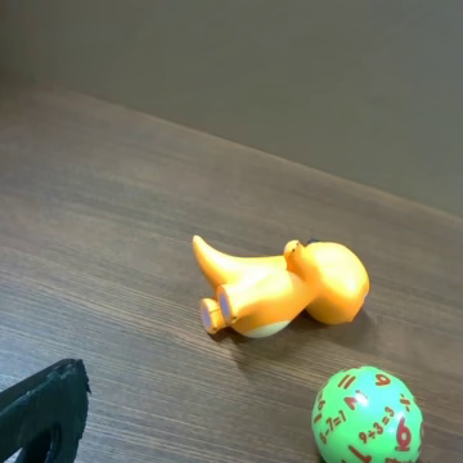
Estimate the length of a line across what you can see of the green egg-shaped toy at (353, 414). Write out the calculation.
Real size ≈ 6.2 cm
Edges: (313, 414), (421, 414)
Size in the image = 421 − 313 = 108 px
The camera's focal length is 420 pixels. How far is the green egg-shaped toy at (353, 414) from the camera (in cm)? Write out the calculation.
Distance from the camera = focal length × real size / size in the image = 420 × 6.2 / 108 = 24.1 cm
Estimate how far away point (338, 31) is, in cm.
53.1
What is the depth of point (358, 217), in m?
0.543
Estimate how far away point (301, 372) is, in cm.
31.3
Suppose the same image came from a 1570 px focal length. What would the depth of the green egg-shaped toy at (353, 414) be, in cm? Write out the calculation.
Distance from the camera = focal length × real size / size in the image = 1570 × 6.2 / 108 = 90.1 cm
